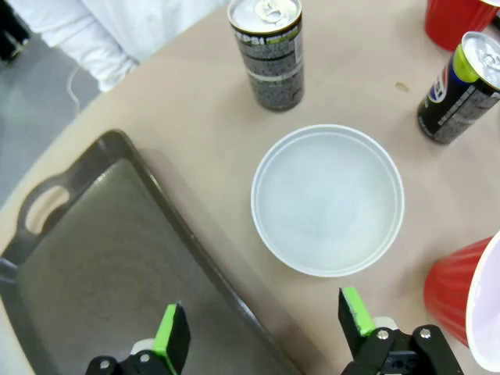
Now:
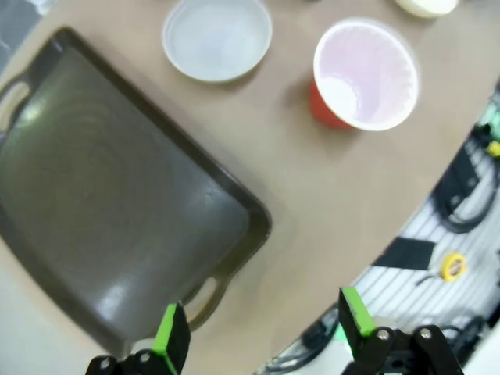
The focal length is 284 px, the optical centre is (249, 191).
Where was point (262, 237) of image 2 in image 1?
out of view
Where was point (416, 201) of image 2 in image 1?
out of view
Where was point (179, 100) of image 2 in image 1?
[261, 272]
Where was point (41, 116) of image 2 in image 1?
[80, 236]
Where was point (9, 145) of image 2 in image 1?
[41, 253]
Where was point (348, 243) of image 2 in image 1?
out of view
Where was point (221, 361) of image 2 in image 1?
out of view
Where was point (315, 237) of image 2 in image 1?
out of view
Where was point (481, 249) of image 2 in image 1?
out of view
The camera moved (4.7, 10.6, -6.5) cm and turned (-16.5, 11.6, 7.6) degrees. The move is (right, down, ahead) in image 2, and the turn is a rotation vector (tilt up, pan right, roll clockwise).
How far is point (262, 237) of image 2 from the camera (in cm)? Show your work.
In image 1: out of view, so can't triangulate
Depth by eye ≈ 29.9 cm
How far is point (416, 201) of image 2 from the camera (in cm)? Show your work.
In image 1: out of view, so can't triangulate
Depth by eye ≈ 32.6 cm
